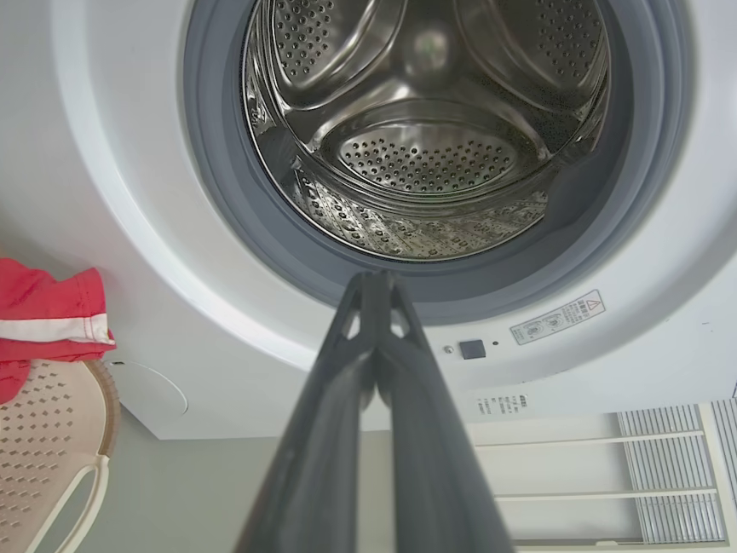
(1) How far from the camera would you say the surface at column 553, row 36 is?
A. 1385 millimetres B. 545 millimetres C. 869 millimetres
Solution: B
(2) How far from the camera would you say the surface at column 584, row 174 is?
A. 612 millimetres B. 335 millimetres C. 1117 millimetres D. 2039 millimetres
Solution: B
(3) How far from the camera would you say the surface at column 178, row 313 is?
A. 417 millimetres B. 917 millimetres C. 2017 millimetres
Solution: A
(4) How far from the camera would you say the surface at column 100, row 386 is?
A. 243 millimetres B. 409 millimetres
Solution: B
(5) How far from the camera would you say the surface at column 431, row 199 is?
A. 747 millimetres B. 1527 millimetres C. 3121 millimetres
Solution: A
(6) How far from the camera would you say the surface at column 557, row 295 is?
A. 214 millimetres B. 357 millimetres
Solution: B
